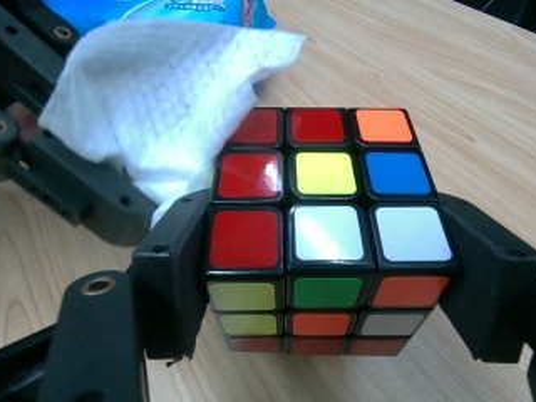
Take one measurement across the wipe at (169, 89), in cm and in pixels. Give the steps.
Actual size: about 4.4 cm
Edge pixels: (89, 35), (232, 131)
Size in pixels = sqrt((232 - 89)^2 + (131 - 35)^2) = 172 px
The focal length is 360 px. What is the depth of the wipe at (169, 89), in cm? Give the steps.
Distance from the camera = focal length * actual size / size in pixels = 360 * 4.4 / 172 = 9.2 cm
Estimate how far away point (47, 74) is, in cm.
10.5
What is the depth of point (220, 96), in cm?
9.9
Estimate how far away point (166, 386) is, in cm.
14.7
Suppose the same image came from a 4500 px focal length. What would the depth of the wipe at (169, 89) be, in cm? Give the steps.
Distance from the camera = focal length * actual size / size in pixels = 4500 * 4.4 / 172 = 115.1 cm
